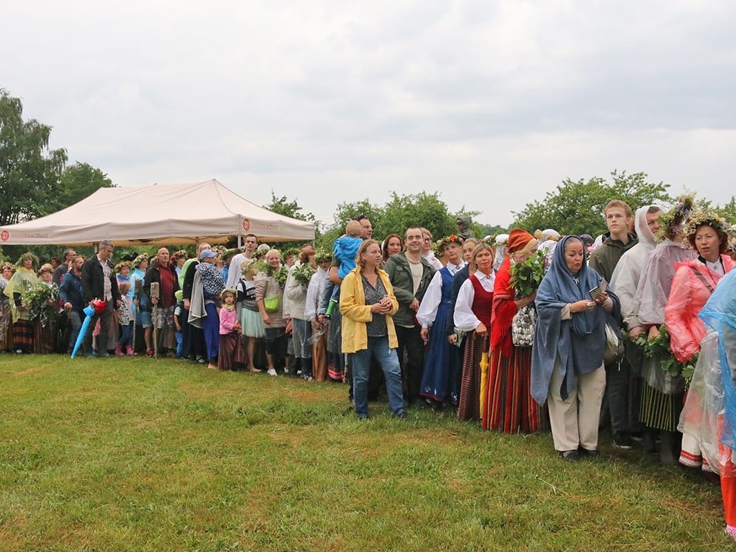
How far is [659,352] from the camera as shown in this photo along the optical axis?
15.9ft

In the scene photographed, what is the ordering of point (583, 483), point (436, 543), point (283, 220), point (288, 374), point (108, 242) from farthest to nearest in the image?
point (283, 220) > point (108, 242) > point (288, 374) > point (583, 483) > point (436, 543)

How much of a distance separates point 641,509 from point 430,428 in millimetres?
2419

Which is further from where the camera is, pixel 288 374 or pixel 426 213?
pixel 426 213

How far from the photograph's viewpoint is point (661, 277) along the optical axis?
5.04 metres

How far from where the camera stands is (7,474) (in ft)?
17.2

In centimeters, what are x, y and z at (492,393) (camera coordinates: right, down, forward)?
(116, 110, 621)

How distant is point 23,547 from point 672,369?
435 cm

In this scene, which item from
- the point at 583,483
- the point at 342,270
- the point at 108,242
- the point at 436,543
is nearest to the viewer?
the point at 436,543

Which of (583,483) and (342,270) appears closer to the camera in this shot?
(583,483)

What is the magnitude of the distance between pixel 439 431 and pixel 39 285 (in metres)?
9.61

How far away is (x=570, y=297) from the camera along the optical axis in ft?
17.0

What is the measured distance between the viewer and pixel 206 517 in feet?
14.1

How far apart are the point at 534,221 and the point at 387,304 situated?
2708cm

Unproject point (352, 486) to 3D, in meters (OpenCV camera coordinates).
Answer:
(-0.11, 1.49, 4.75)

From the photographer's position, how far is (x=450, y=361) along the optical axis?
7.13 meters

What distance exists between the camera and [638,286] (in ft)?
17.1

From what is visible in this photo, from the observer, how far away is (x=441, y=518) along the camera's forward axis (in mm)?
4161

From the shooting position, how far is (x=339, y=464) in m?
5.27

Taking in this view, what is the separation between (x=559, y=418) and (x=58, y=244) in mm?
14408

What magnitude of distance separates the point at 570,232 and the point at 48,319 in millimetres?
23066

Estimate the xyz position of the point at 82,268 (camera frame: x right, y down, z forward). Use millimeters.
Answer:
(-5065, -141, 12011)

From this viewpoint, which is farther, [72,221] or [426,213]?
[426,213]
